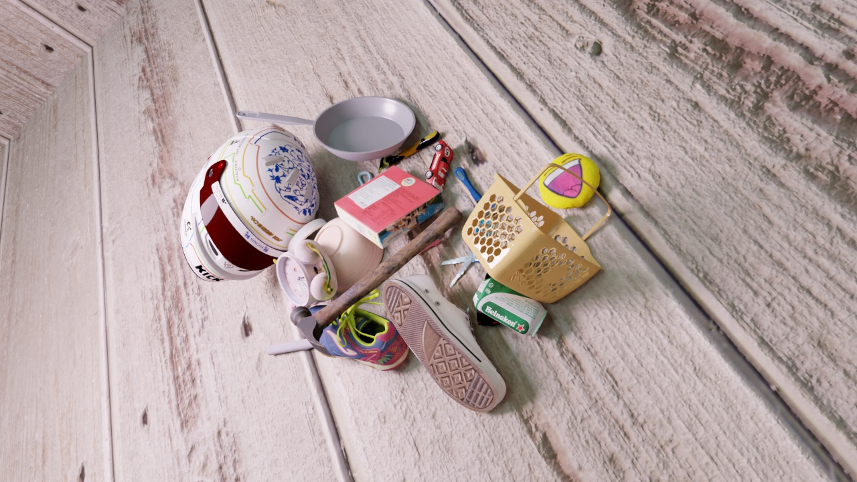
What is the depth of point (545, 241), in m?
0.780
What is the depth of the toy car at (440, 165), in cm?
111.1
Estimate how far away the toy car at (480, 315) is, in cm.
94.0
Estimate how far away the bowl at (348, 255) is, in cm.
114.8
